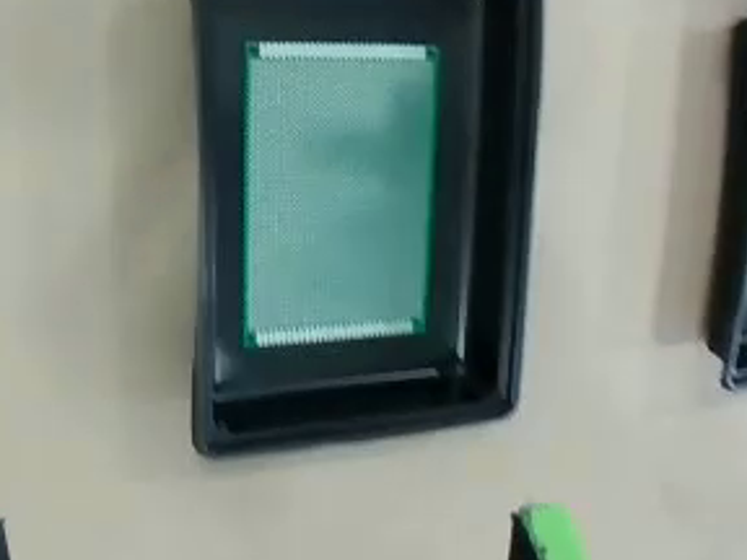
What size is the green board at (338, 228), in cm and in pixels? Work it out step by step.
Real size ≈ 12.2 cm
Edges: (335, 342), (343, 42)
Size in pixels = √((343 − 335)² + (342 − 42)²) = 300 px
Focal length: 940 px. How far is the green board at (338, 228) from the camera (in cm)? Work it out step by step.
Depth = focal length × real size ÷ size in pixels = 940 × 12.2 ÷ 300 = 38.2 cm
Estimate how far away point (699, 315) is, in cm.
44.0
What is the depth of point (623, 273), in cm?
42.0
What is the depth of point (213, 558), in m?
0.397
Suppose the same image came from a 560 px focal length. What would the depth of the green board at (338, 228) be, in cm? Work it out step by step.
Depth = focal length × real size ÷ size in pixels = 560 × 12.2 ÷ 300 = 22.8 cm
